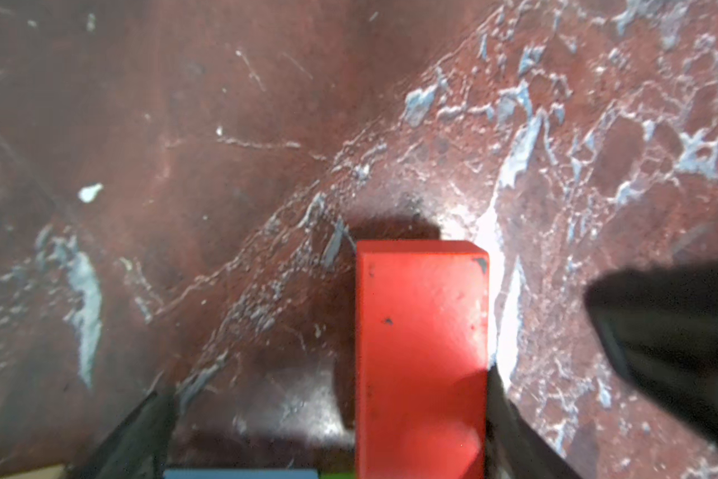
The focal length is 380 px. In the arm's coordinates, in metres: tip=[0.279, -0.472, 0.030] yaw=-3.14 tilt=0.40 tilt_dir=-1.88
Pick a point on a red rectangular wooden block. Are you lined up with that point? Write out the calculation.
Red rectangular wooden block: pixel (420, 352)
Spot straight below the gripper: (316, 379)
Error right in the image ≈ 0.021 m
Error up in the image ≈ 0.018 m
Image right, in the arm's axes = (cos(yaw), sin(yaw)) = (cos(-3.14), sin(-3.14)) = (-1.000, -0.002)
Image up, in the arm's axes = (-sin(yaw), cos(yaw)) = (0.002, -1.000)
Move = error right · image right + error up · image up = 0.021 · (-1.000, -0.002) + 0.018 · (0.002, -1.000) = (-0.021, -0.018) m
Target = tip + move = (0.279, -0.472) + (-0.021, -0.018) = (0.258, -0.490) m
Length of the move = √((-0.021)² + (-0.018)²) = 0.028 m
Lined up (within 0.02 m)? 0.028 ≥ 0.02, so no
